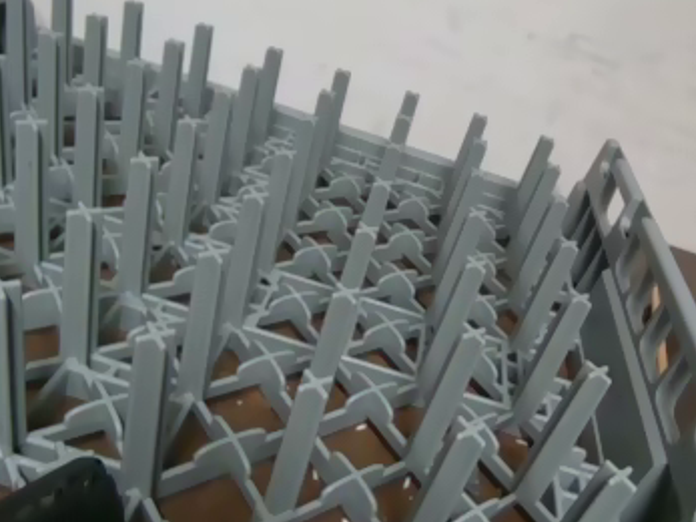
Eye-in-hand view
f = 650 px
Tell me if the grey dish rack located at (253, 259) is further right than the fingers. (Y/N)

N

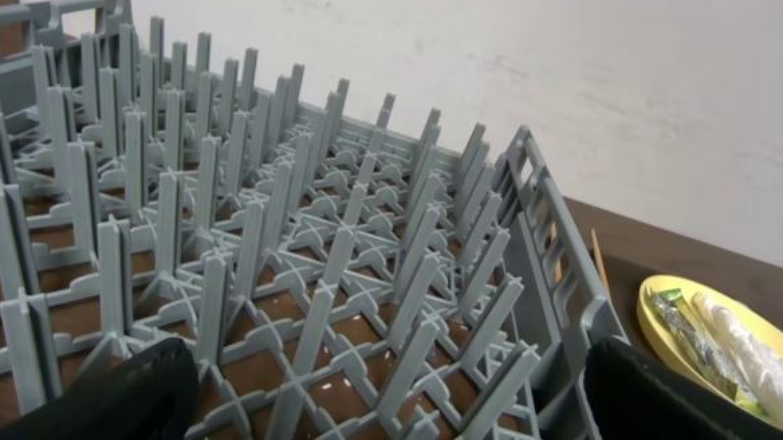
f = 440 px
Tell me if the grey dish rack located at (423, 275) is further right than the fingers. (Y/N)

Y

